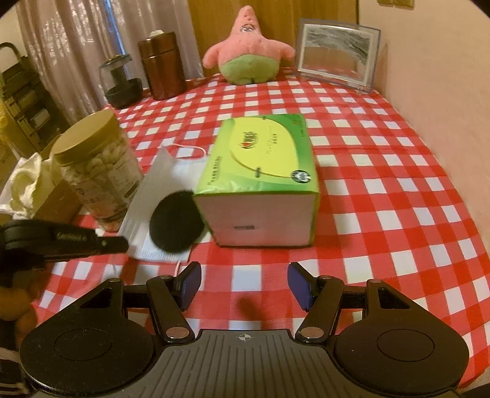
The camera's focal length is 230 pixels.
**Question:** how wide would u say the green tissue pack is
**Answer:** Looks like 9.5 centimeters.

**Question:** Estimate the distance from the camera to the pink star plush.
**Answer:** Looks like 45.6 centimeters.

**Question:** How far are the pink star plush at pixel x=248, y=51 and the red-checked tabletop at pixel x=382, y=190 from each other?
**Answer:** I'd say 44.3 centimeters.

